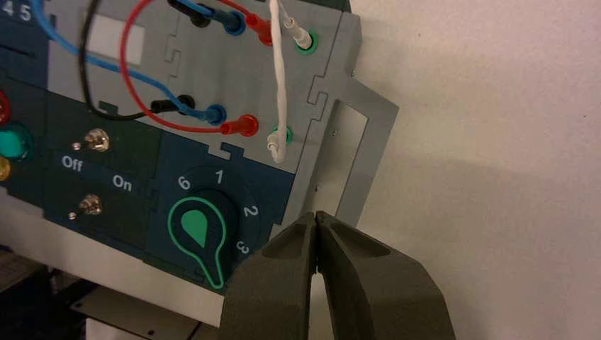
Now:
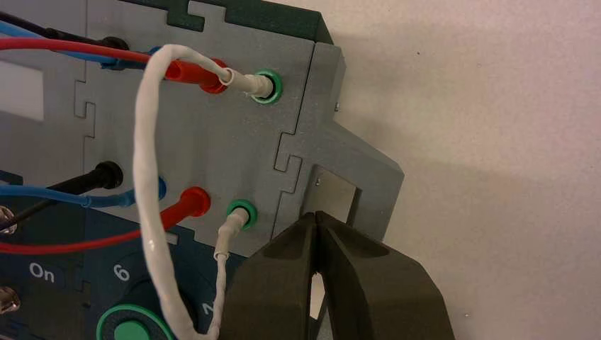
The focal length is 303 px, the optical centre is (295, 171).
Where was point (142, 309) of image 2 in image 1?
[205, 200]
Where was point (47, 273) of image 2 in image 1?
[126, 183]
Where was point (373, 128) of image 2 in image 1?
[381, 93]
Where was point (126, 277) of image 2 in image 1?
[187, 186]
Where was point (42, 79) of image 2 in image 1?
[143, 33]
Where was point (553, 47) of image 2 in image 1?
[523, 33]
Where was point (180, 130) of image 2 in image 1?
[241, 72]
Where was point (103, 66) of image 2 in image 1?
[193, 23]
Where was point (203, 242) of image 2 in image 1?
[249, 158]
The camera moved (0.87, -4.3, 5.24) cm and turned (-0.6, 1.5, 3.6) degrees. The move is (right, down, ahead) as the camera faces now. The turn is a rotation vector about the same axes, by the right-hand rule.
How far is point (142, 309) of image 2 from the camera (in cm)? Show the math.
Same point in image 1: (205, 200)
Lens distortion: small
Corrected for the turn = (205, 200) rotated by (0.6, -1.5, -3.6) degrees = (198, 203)
Shift in y = 203 - 309 = -106 px
Pixels from centre = 203 - 171 = 32 px
Depth = (focal length · move down - pixels from centre · move ahead) / shift = (303 · (-4.3) - 32 · 5.24) / (-106) = (-1302.9 - 167.68) / (-106) = -1470.58 / (-106) = 13.9 cm
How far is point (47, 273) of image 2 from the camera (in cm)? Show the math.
Same point in image 1: (126, 183)
Lens distortion: small
Corrected for the turn = (126, 183) rotated by (0.6, -1.5, -3.6) degrees = (117, 191)
Shift in y = 191 - 273 = -82 px
Pixels from centre = 191 - 171 = 20 px
Depth = (focal length · move down - pixels from centre · move ahead) / shift = (303 · (-4.3) - 20 · 5.24) / (-82) = (-1302.9 - 104.8) / (-82) = -1407.7 / (-82) = 17.2 cm
